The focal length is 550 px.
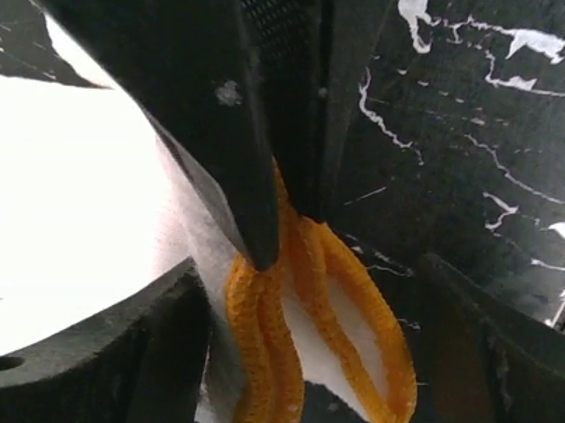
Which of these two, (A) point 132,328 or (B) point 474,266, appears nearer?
(A) point 132,328

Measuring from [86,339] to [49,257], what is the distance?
145 millimetres

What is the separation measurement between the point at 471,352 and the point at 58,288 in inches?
6.86

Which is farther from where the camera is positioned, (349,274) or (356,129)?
(356,129)

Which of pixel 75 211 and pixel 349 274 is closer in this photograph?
pixel 349 274

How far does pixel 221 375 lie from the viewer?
118 millimetres

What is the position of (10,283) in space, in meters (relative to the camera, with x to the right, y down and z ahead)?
(-0.109, 0.029, 0.227)

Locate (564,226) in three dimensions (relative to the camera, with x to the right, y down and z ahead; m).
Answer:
(0.082, 0.005, 0.155)

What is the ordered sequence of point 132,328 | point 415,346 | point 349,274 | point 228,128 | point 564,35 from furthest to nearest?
1. point 415,346
2. point 564,35
3. point 349,274
4. point 132,328
5. point 228,128

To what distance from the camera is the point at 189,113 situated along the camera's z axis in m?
0.065

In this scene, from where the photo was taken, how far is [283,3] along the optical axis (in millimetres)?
70

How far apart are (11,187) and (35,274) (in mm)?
37

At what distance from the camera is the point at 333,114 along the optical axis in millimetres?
84

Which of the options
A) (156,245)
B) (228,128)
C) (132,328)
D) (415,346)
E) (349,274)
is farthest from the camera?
(156,245)

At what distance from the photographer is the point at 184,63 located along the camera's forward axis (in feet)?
0.195

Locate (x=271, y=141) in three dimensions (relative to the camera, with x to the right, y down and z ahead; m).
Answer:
(-0.002, -0.012, 0.092)

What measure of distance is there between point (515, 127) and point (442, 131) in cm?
2.2

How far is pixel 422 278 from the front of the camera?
13.8 centimetres

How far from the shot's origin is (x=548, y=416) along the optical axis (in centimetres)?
6.0

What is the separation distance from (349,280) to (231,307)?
3.0 cm

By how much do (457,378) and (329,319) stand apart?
0.106 feet

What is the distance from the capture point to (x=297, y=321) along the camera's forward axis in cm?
12.3

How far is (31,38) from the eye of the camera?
234 mm
